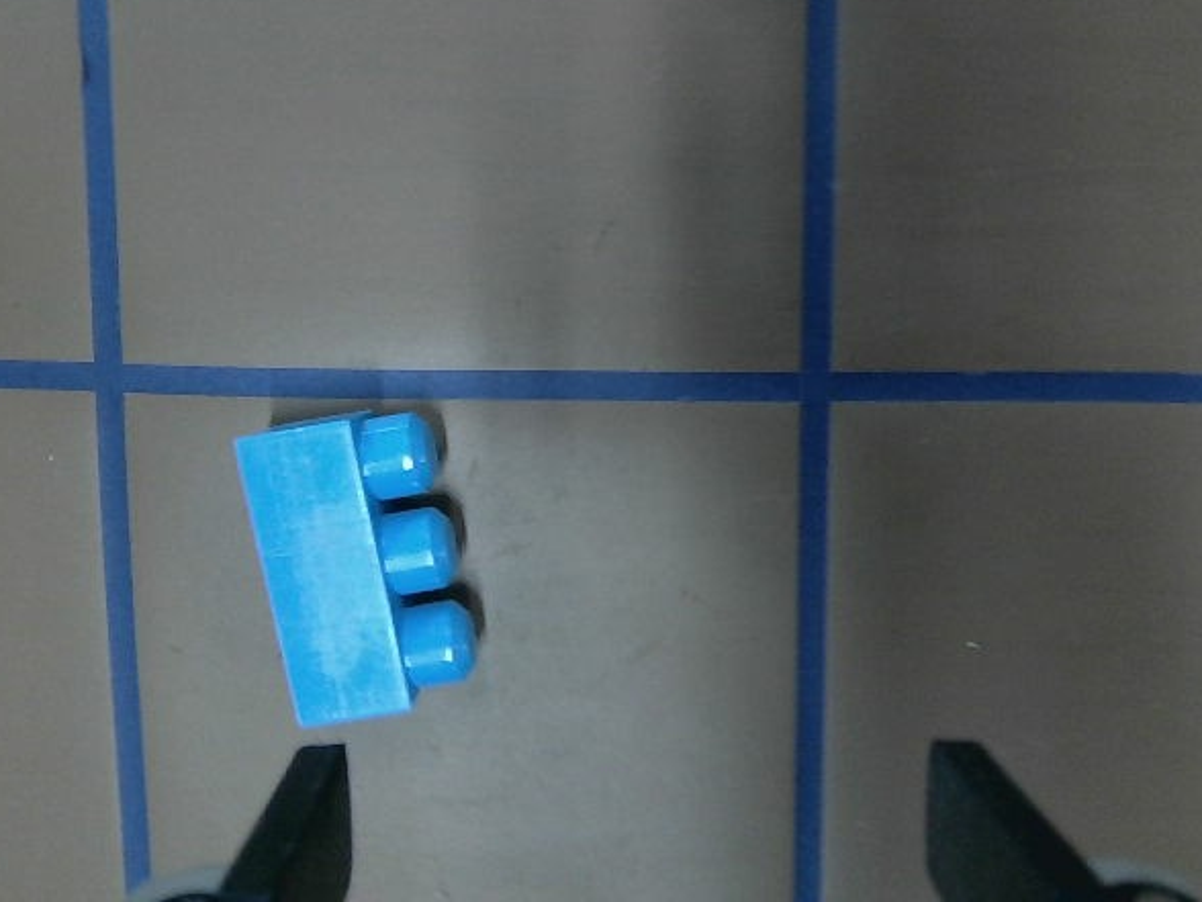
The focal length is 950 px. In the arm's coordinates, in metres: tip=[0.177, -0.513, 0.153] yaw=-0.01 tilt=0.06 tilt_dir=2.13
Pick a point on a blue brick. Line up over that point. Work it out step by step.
Blue brick: pixel (330, 577)
Spot straight below the gripper: (624, 550)
Error right in the image: about -0.092 m
Error up in the image: about 0.000 m
Image right, in the arm's axes = (cos(yaw), sin(yaw)) = (cos(-0.01), sin(-0.01)) = (1.000, -0.010)
Image up, in the arm's axes = (-sin(yaw), cos(yaw)) = (0.010, 1.000)
Move = error right * image right + error up * image up = -0.092 * (1.000, -0.010) + 0.000 * (0.010, 1.000) = (-0.092, 0.001) m
New position = tip + move = (0.177, -0.513) + (-0.092, 0.001) = (0.085, -0.512) m
Distance to move = sqrt((-0.092)^2 + 0.001^2) = 0.092 m
Lined up to begin with (within 0.02 m)? 0.092 >= 0.02, so no
